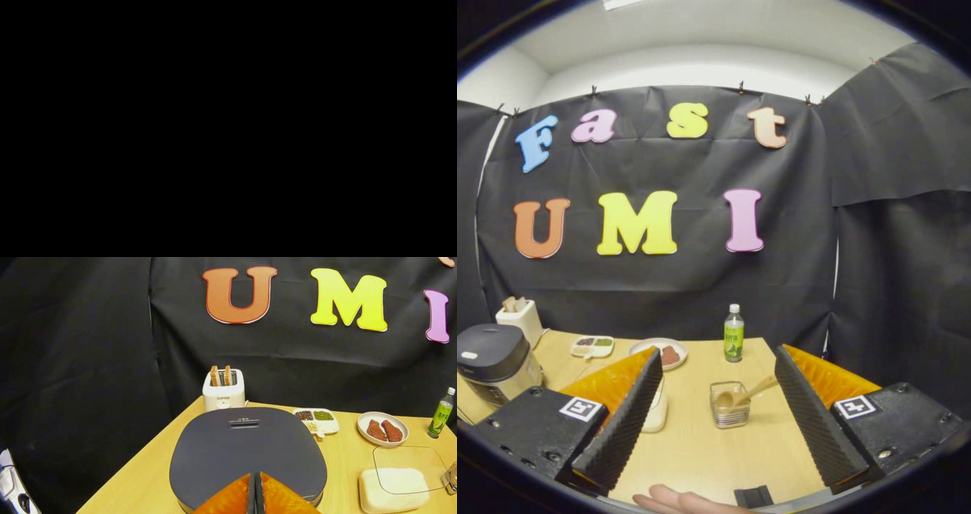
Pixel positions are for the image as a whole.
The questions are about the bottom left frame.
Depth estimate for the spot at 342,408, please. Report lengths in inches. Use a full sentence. The estimated depth of the spot at 342,408 from the camera is 30.9 inches.
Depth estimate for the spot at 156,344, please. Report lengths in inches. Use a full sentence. The estimated depth of the spot at 156,344 from the camera is 34.6 inches.
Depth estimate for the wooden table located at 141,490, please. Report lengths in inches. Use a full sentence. The estimated depth of the wooden table located at 141,490 from the camera is 14.3 inches.
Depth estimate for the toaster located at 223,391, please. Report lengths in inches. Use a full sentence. The estimated depth of the toaster located at 223,391 from the camera is 21.8 inches.
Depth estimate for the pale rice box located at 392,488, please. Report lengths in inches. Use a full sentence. The estimated depth of the pale rice box located at 392,488 from the camera is 9.3 inches.
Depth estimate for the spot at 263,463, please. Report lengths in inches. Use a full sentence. The estimated depth of the spot at 263,463 from the camera is 8.2 inches.
